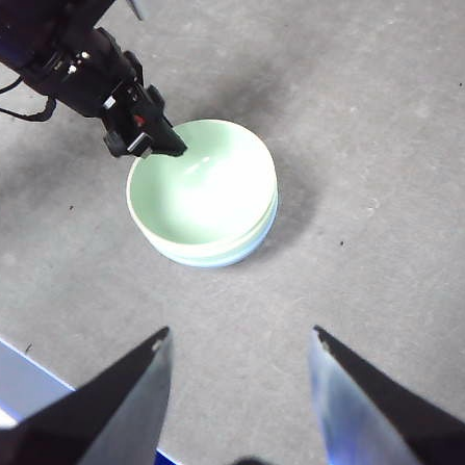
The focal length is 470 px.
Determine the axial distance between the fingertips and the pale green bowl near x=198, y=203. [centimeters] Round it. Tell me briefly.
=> 35 centimetres.
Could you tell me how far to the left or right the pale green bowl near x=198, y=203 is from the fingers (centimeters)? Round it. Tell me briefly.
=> Roughly 4 centimetres left for the pale green bowl near x=198, y=203.
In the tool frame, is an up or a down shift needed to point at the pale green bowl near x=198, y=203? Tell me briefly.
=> It's down.
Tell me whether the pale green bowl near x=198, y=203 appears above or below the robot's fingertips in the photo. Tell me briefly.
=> The pale green bowl near x=198, y=203 appears above the robot's fingertips in the photo.
